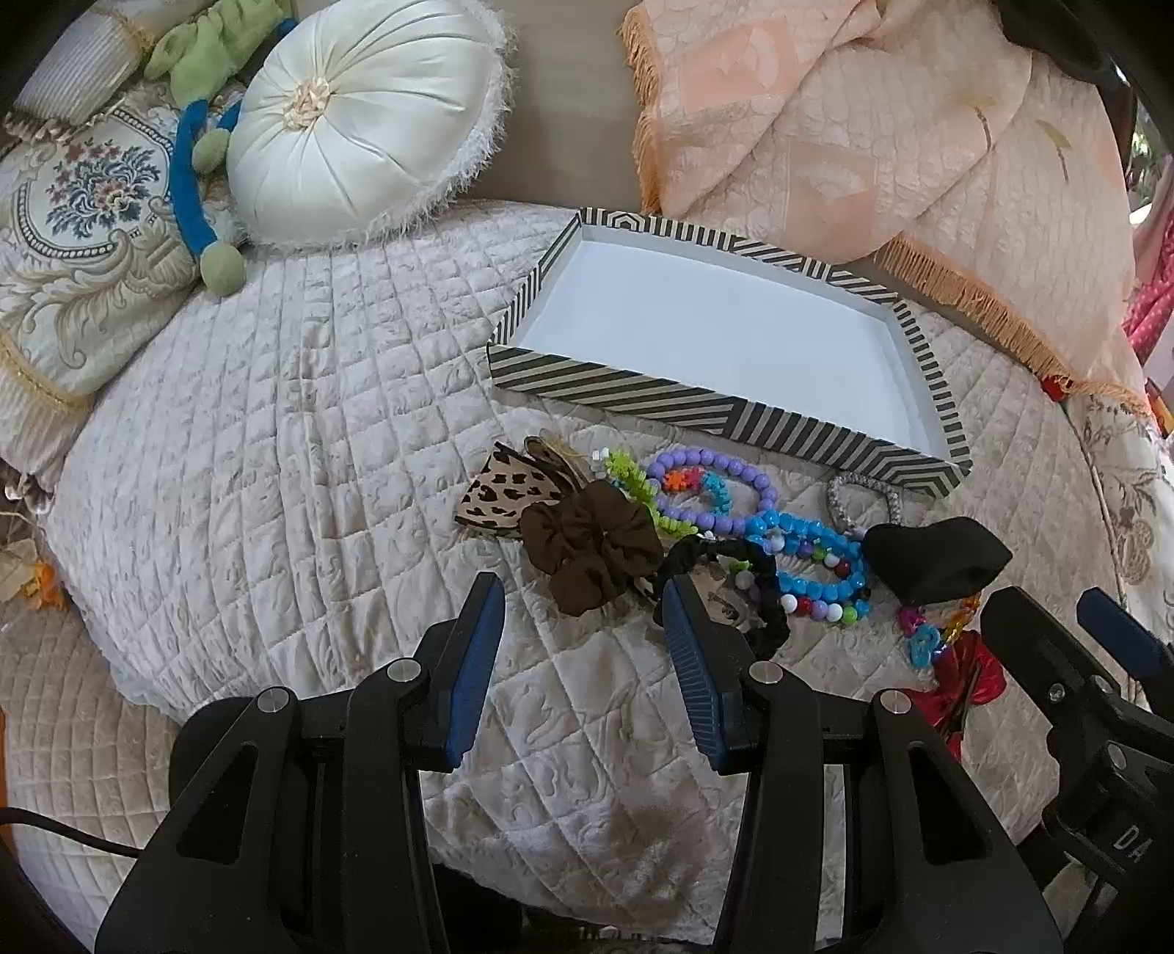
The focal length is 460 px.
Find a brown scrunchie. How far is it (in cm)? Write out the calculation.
Position in the image: (593, 541)
Opposite edges: (537, 567), (651, 519)
Apparent size = sqrt((651 - 537)^2 + (567 - 519)^2) = 124 px
Actual size: about 5.1 cm
Distance = focal length * actual size / apparent size = 460 * 5.1 / 124 = 18.9 cm
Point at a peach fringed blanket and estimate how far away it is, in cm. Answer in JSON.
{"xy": [833, 130], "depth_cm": 31.1}
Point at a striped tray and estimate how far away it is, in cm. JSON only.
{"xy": [519, 369], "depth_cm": 26.1}
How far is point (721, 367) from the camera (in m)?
0.301
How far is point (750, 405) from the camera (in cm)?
23.5
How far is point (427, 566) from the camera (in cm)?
21.1
